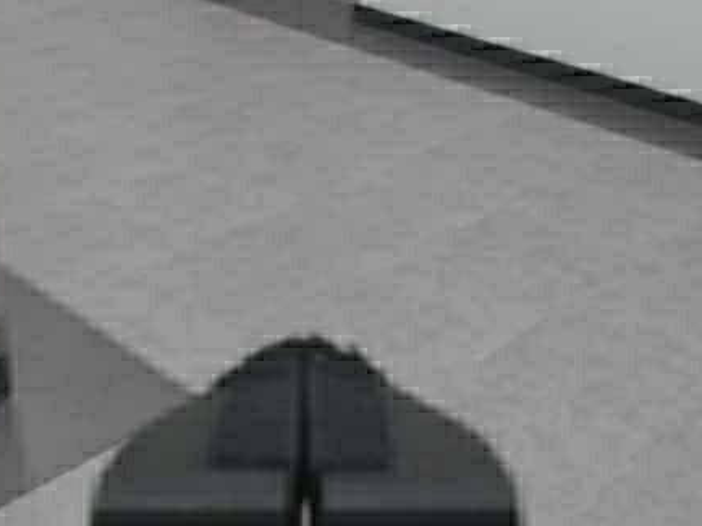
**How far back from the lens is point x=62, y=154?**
roughly 3.04 m

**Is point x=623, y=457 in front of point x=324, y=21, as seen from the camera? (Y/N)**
Y

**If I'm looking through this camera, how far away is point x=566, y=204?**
roughly 2.98 m

